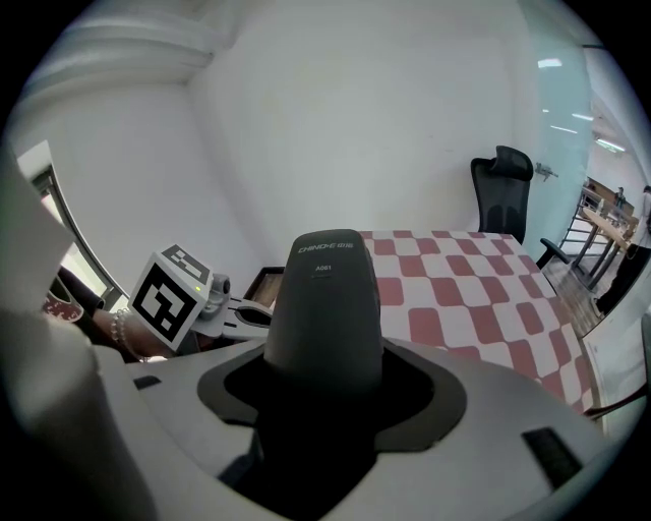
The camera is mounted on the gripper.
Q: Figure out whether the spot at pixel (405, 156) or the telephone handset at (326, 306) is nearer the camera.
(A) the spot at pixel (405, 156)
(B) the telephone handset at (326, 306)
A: (B) the telephone handset at (326, 306)
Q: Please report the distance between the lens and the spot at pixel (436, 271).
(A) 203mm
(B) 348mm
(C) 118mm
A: (B) 348mm
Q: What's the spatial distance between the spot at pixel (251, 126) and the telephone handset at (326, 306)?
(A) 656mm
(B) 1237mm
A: (B) 1237mm
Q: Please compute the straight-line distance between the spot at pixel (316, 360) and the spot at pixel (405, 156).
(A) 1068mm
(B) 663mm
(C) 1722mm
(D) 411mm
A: (A) 1068mm
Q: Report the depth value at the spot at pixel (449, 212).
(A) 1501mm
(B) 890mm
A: (B) 890mm
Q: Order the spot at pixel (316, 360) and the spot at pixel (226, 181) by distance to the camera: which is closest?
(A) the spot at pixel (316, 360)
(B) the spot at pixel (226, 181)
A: (A) the spot at pixel (316, 360)
